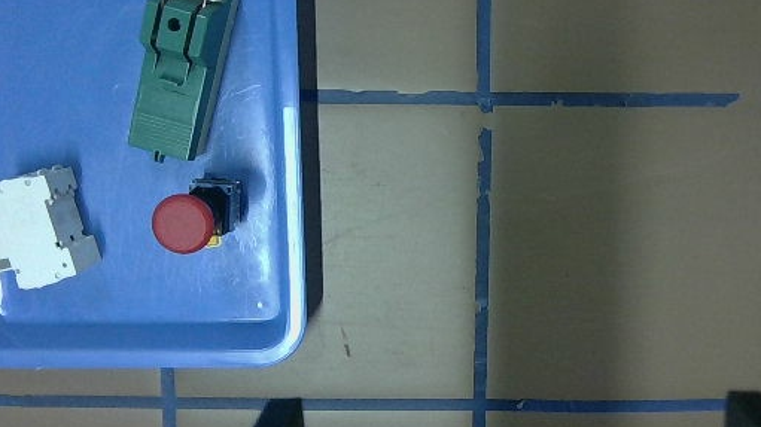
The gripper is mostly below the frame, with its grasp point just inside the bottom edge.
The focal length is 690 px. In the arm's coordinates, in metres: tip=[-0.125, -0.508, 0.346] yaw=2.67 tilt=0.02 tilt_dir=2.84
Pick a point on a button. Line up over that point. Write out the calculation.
Button: pixel (185, 226)
Where the gripper would land: (468, 188)
Gap right in the picture ≈ -0.179 m
Gap up in the picture ≈ -0.008 m
Picture right, in the arm's axes = (cos(yaw), sin(yaw)) = (cos(2.67), sin(2.67)) = (-0.891, 0.454)
Picture up, in the arm's axes = (-sin(yaw), cos(yaw)) = (-0.454, -0.891)
Move = gap right × picture right + gap up × picture up = -0.179 × (-0.891, 0.454) + (-0.008) × (-0.454, -0.891) = (0.163, -0.074) m
New position = tip + move = (-0.125, -0.508) + (0.163, -0.074) = (0.038, -0.582) m
Length of the move = √(0.163² + (-0.074)²) = 0.179 m
Lined up already (within 0.02 m)? 0.179 ≥ 0.02, so no
